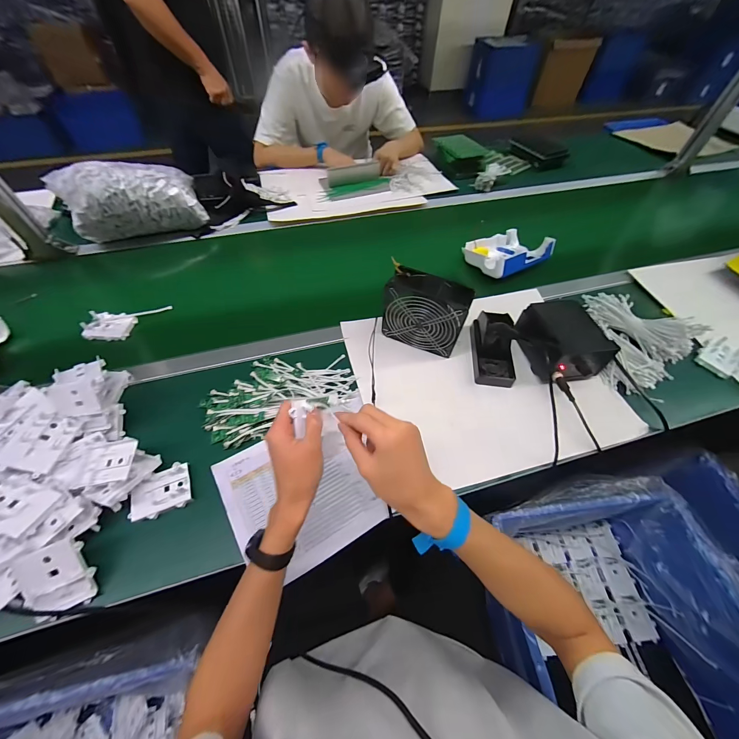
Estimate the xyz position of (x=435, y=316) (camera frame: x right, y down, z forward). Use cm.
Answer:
(11.8, -9.5, 55.9)

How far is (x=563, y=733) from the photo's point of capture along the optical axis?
26.5 cm

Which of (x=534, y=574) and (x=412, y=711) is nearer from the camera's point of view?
(x=412, y=711)

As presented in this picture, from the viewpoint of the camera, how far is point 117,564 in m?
0.437

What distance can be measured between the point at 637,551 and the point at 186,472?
0.923m

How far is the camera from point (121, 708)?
24.49 inches

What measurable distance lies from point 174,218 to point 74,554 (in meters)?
0.740

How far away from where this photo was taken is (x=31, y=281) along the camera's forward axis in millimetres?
773

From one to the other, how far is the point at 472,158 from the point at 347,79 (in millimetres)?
462

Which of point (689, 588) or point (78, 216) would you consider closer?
point (689, 588)

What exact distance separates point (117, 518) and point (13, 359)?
440 millimetres

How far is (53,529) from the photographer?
1.323ft

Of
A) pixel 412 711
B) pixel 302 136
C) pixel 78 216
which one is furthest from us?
pixel 302 136

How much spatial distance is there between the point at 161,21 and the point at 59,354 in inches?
41.10

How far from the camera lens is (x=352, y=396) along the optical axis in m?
0.577

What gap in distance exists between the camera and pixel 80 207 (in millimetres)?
717

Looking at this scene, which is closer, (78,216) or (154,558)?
(154,558)

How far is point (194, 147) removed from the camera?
136.9 cm

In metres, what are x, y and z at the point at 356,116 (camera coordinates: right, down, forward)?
(-0.043, -0.877, 1.086)

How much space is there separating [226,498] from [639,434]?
0.699 meters

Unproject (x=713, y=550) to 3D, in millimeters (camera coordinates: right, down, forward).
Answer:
(630, 332, 575)

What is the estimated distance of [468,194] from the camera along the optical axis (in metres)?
0.986

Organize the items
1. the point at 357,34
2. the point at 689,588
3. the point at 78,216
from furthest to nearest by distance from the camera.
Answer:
the point at 357,34, the point at 78,216, the point at 689,588
